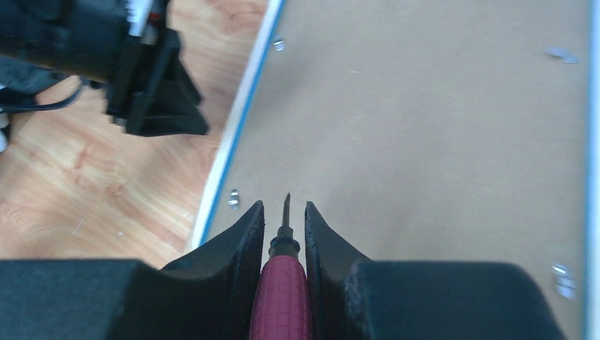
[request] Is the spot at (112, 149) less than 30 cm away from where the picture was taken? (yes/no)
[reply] no
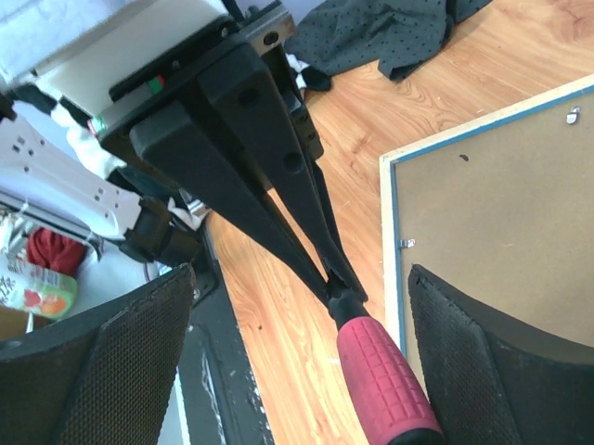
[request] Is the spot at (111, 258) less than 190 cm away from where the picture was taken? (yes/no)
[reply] yes
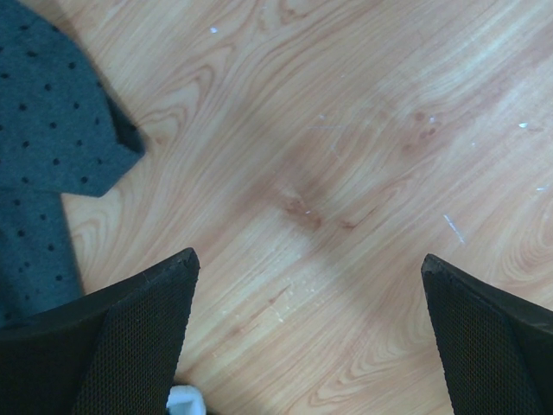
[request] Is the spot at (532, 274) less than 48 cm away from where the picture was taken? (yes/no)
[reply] yes
